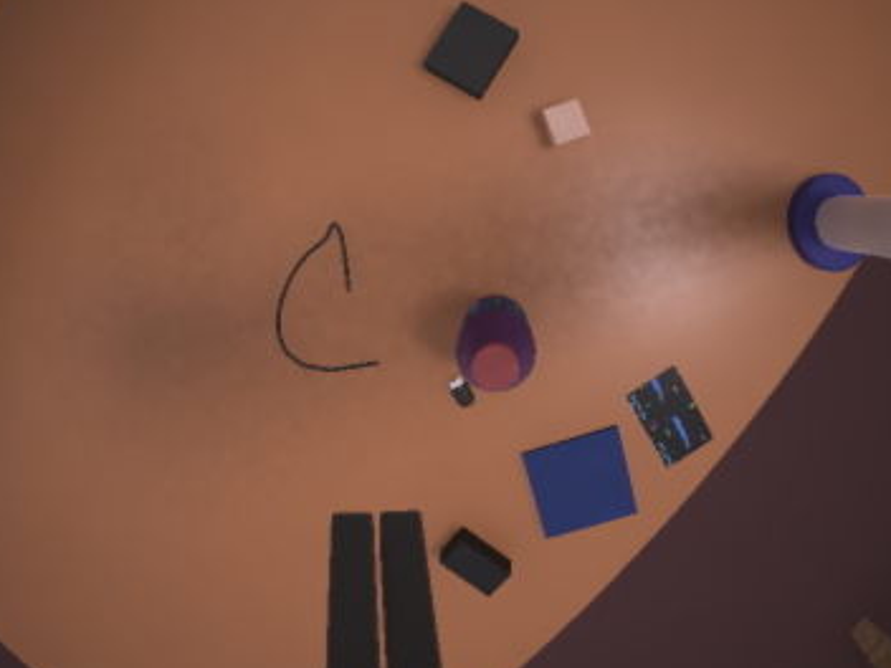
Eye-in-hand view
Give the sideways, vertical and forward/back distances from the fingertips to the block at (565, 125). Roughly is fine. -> Right by 165 mm, up by 39 mm, forward by 405 mm.
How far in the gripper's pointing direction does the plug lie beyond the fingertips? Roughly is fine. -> 385 mm.
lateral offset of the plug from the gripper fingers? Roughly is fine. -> Right by 86 mm.
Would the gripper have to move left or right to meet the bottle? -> Right.
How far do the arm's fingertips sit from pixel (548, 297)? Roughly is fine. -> 446 mm.
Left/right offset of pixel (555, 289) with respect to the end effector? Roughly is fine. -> Right by 167 mm.
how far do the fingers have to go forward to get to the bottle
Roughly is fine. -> 279 mm.
